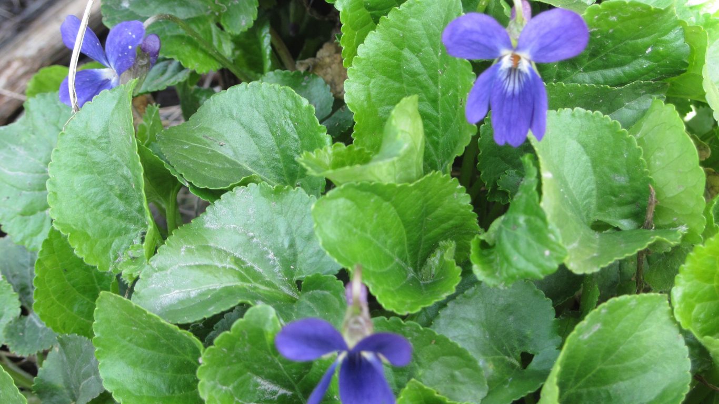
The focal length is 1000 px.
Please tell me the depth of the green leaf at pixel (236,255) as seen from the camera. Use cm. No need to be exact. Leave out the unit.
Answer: 16
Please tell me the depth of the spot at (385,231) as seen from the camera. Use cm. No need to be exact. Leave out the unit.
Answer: 15
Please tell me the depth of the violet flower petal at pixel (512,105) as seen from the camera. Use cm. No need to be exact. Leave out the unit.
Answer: 14
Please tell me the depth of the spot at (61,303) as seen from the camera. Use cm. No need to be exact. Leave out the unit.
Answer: 18
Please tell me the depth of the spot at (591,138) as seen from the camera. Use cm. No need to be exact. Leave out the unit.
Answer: 15
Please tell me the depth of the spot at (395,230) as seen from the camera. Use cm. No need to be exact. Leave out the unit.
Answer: 15
